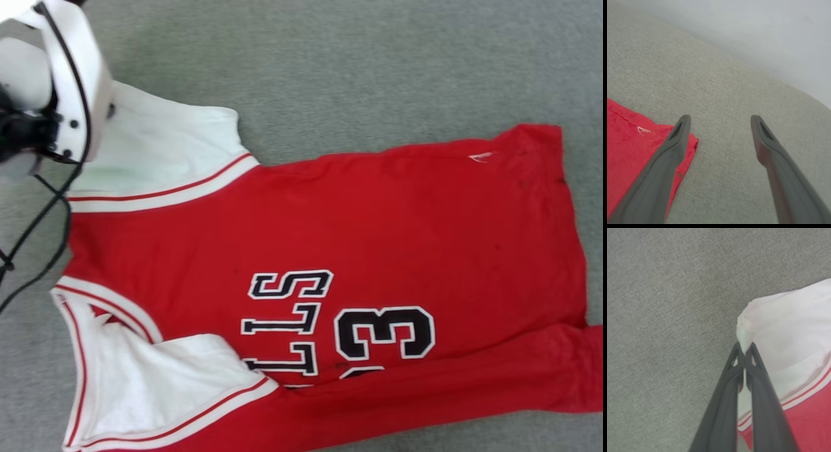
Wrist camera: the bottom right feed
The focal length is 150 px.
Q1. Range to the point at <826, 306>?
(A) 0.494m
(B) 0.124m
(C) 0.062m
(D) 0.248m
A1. (B)

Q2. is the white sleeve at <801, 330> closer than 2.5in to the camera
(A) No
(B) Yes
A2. (A)

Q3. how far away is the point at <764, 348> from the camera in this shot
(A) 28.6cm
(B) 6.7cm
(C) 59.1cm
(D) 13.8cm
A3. (D)

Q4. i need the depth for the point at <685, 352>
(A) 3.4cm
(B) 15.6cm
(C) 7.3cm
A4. (B)

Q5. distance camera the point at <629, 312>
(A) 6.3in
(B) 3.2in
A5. (A)

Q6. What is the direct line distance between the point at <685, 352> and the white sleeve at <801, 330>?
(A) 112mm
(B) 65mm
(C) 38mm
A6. (A)

